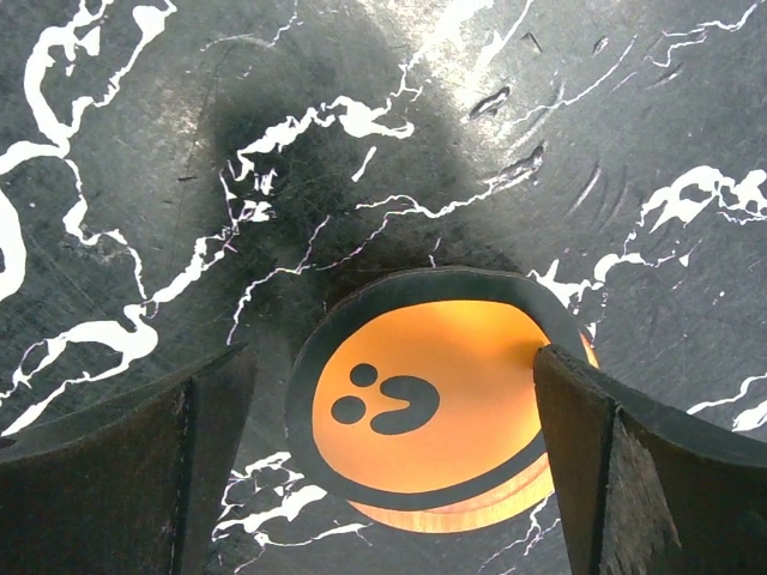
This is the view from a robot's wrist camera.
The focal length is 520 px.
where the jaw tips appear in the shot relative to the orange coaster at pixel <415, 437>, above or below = Above.
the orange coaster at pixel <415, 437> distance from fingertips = 3 centimetres.
